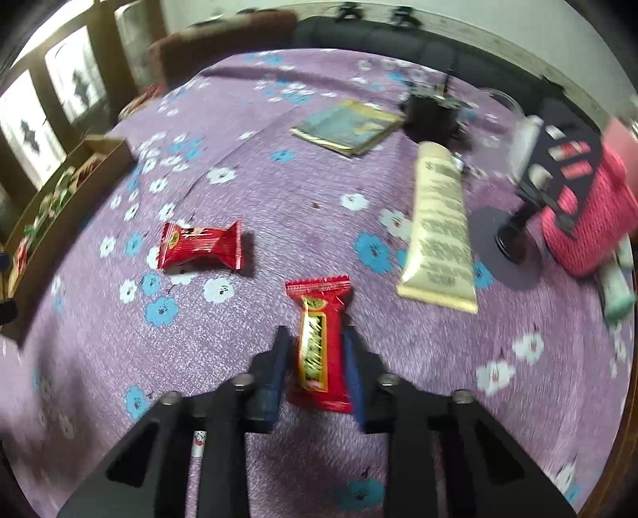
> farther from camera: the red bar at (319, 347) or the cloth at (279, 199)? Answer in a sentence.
It's the cloth.
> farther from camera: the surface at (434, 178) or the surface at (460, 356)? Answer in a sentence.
It's the surface at (434, 178).
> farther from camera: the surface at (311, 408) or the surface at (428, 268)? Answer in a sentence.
It's the surface at (428, 268).
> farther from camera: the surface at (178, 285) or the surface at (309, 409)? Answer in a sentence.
It's the surface at (178, 285).
